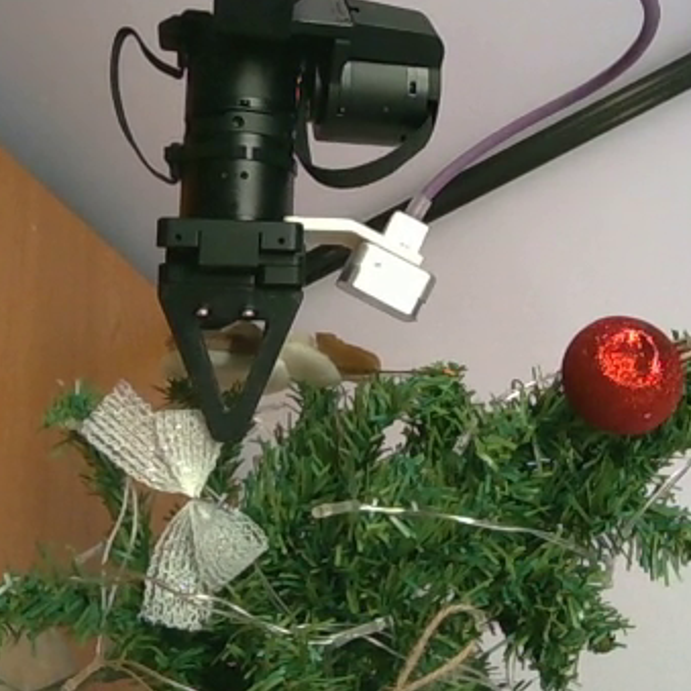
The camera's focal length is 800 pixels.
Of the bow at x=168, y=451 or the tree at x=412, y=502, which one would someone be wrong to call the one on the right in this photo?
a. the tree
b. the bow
b. the bow
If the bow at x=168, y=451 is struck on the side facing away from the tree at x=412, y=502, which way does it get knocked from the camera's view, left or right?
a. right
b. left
a. right
